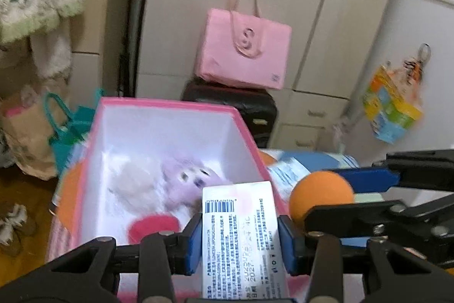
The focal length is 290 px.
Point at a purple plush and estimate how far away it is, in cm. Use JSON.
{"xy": [185, 176], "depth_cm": 38.7}
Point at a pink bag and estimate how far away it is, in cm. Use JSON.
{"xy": [245, 50], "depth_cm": 97.3}
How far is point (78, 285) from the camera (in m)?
0.060
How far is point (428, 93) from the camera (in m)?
0.884
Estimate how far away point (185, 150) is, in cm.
44.9
